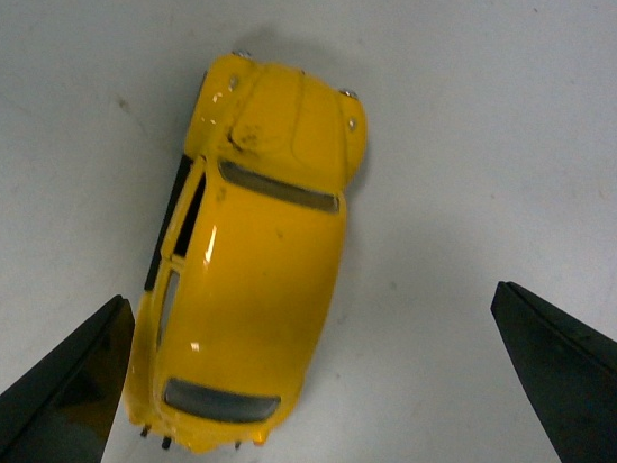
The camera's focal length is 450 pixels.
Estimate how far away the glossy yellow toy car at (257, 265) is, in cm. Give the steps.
Physical size ≈ 4.1 cm
Opposite edges: (160, 238), (333, 286)
Size in the image = √((333 − 160)² + (286 − 238)²) = 180 px
Distance = focal length × physical size / size in the image = 450 × 4.1 / 180 = 10.2 cm
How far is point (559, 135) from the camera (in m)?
0.168
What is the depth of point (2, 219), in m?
0.113
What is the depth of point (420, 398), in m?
0.146
